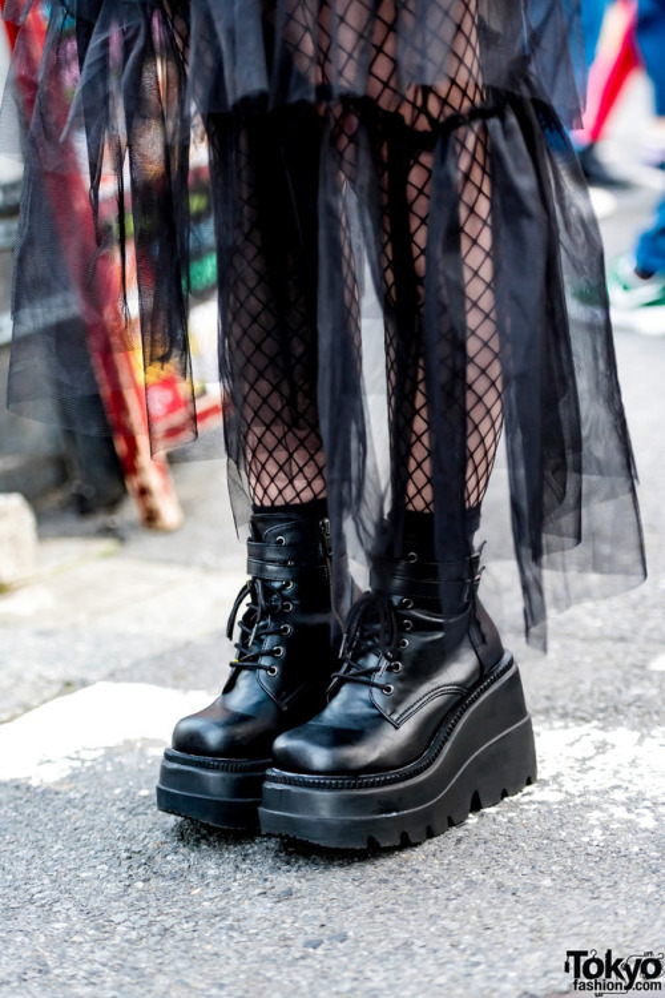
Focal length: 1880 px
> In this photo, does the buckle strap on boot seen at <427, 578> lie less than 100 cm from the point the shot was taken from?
No
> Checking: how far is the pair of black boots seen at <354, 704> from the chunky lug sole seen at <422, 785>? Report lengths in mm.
81
